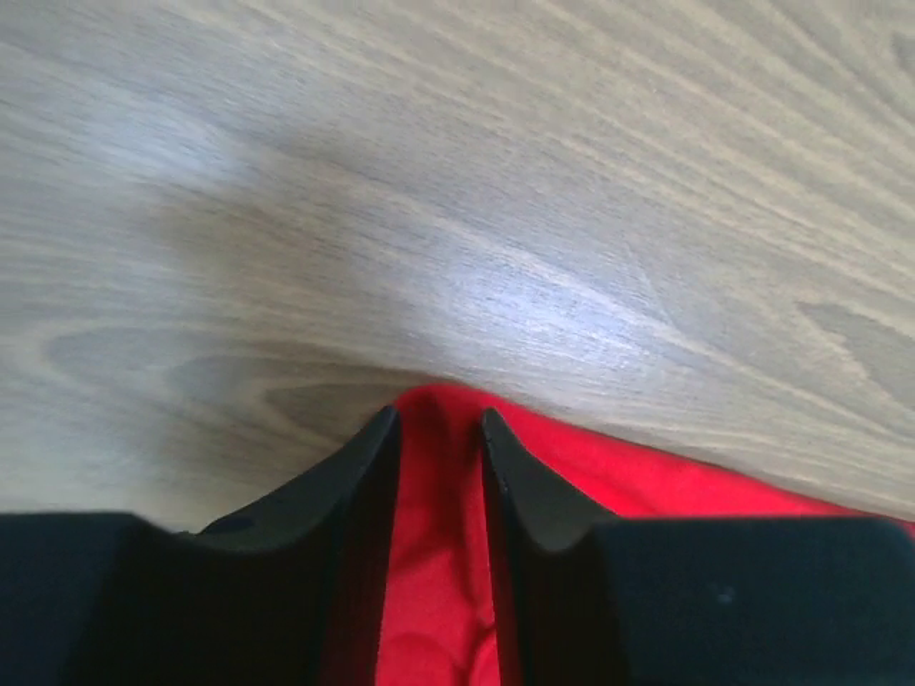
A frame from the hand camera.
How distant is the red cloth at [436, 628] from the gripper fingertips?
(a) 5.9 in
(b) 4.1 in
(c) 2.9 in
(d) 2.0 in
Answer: (c)
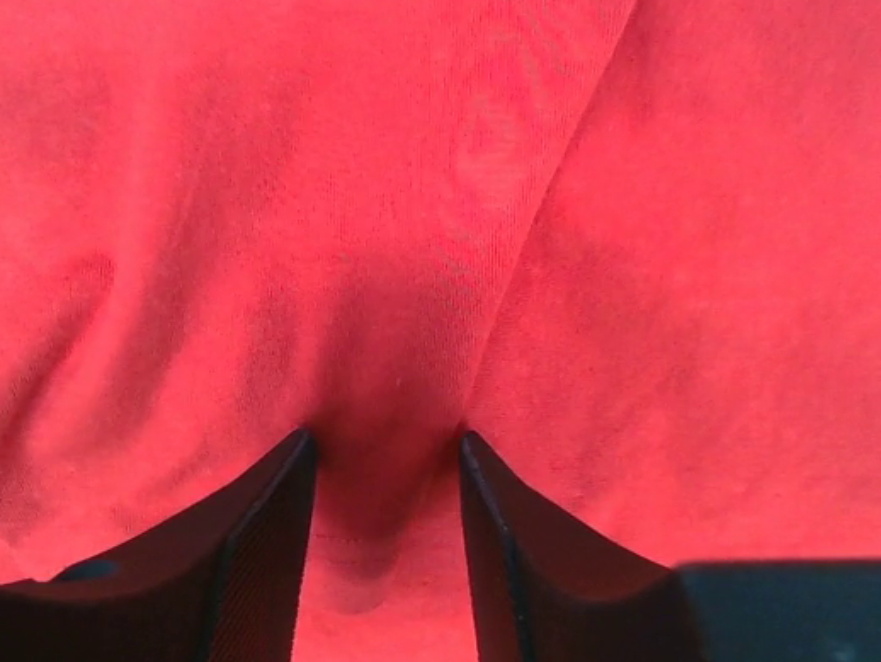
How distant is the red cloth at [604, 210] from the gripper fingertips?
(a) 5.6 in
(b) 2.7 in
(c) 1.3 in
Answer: (b)
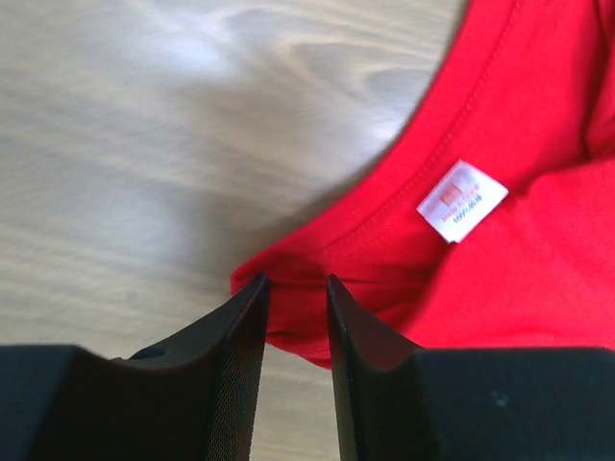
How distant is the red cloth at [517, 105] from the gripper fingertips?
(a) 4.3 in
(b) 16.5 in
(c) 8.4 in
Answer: (a)
